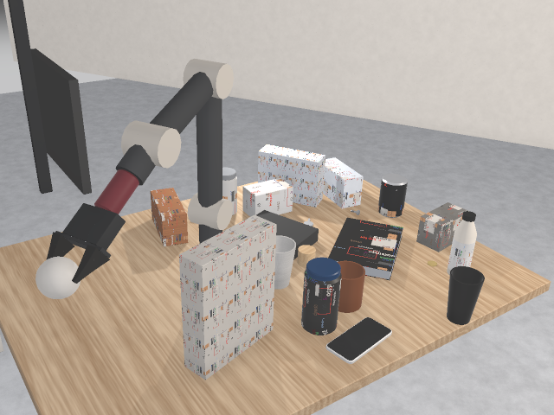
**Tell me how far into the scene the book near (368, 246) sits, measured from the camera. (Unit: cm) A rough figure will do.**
I'd say 155 cm.

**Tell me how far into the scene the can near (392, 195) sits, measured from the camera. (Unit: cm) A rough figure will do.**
I'd say 171 cm.

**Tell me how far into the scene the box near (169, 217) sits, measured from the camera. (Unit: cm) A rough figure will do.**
I'd say 153 cm.

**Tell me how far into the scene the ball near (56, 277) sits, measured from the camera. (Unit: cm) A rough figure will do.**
I'd say 91 cm.

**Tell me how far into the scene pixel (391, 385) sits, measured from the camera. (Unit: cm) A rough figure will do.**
I'd say 227 cm.

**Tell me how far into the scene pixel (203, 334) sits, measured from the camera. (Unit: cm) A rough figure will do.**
I'd say 109 cm.

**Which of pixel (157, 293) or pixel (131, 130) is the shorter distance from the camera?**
Pixel (131, 130) is nearer the lens.

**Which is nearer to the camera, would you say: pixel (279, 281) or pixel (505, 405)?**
The closer one is pixel (279, 281).

